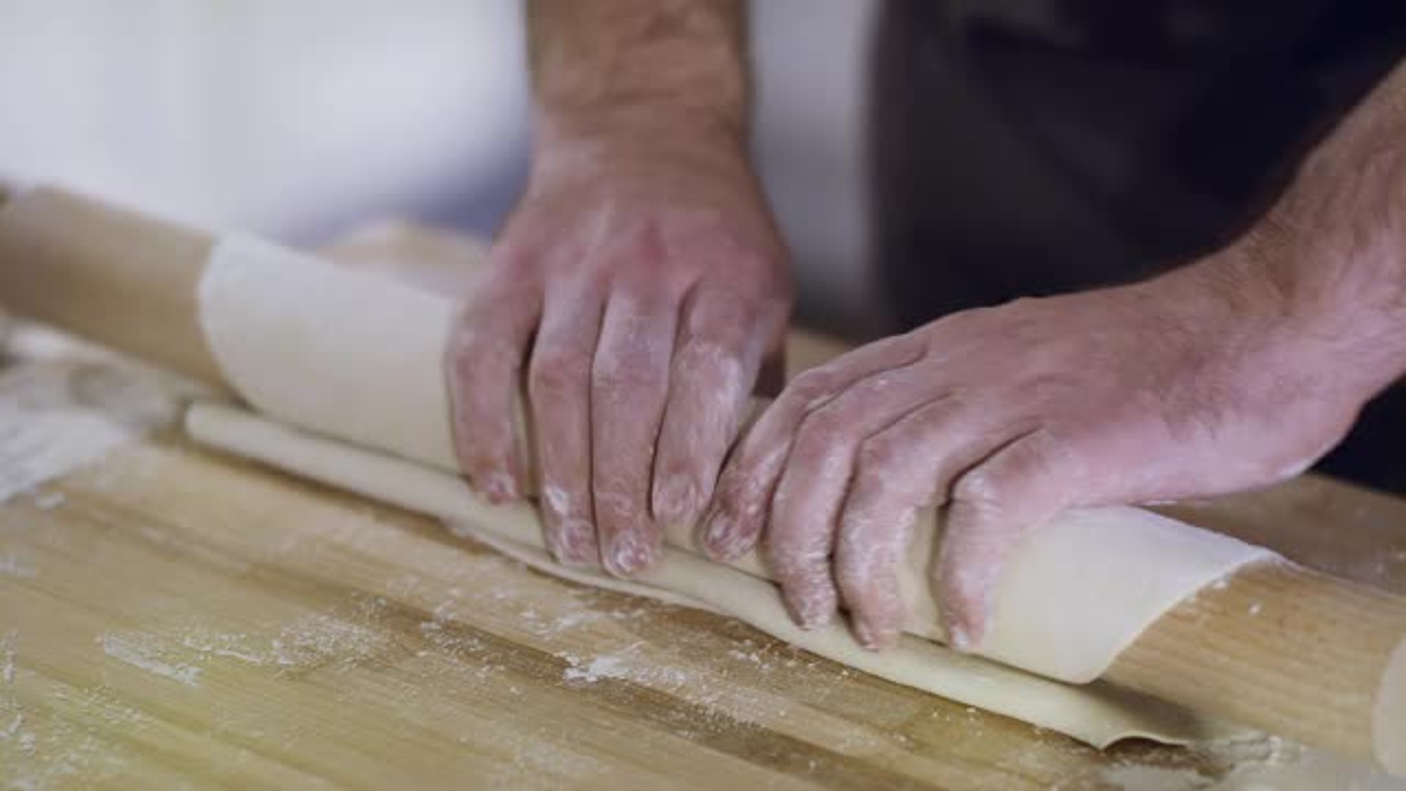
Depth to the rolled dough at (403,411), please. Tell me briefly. I'd estimate 37 in.
